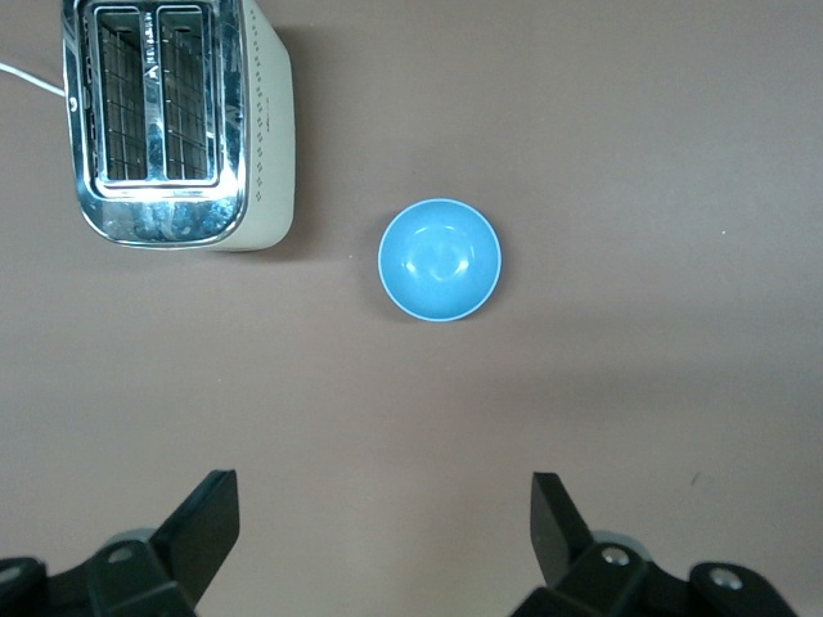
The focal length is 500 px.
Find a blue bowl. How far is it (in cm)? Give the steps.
Location: (439, 256)
Edge pixels: (378, 259), (500, 259)
Apparent span = 500 - 378 = 122 px
Physical span ~ 13.6 cm
Depth = focal length * physical span / apparent span = 500 * 13.6 / 122 = 55.7 cm
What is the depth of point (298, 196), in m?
0.592
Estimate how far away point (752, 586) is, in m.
0.093
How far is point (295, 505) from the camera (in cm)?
63.1
